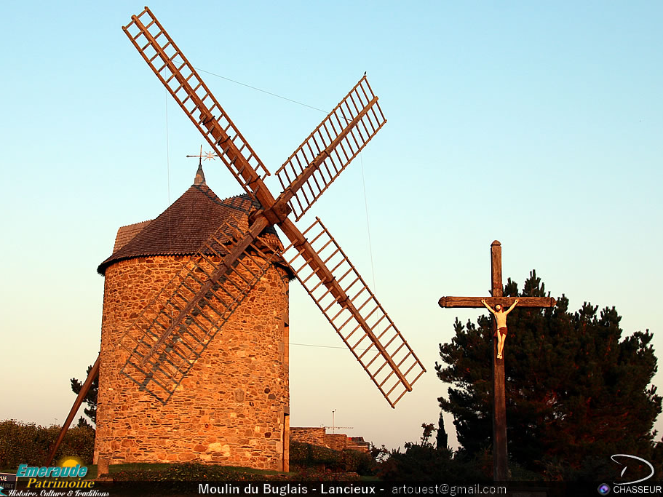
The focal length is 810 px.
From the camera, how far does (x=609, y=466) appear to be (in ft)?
43.1

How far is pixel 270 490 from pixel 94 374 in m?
6.34

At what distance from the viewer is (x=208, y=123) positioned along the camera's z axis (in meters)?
17.9

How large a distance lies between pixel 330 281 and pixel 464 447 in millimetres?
5804

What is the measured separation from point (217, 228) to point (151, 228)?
2.03 metres

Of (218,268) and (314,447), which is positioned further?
(314,447)

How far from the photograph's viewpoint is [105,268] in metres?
19.8

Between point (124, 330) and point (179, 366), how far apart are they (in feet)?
5.54

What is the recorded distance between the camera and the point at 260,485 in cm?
1582

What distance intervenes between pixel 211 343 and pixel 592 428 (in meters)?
9.17

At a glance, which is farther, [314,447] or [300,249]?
[314,447]

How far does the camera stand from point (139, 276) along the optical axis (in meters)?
18.9

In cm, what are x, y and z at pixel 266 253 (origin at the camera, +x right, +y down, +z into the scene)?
(-153, 12, 1910)

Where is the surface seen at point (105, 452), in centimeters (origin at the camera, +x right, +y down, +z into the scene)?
(-511, 461, 1833)

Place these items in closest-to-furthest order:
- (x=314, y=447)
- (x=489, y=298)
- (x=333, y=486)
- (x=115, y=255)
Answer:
(x=489, y=298) → (x=333, y=486) → (x=115, y=255) → (x=314, y=447)

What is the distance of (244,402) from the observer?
1853 cm

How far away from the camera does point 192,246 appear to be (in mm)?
18769

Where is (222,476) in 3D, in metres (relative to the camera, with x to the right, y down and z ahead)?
(-2.24, 4.67, 16.64)

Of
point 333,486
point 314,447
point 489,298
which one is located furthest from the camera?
point 314,447

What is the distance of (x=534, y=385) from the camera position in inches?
781

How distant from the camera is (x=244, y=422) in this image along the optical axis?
18.4 metres

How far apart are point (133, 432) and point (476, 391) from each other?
325 inches

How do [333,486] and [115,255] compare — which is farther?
[115,255]
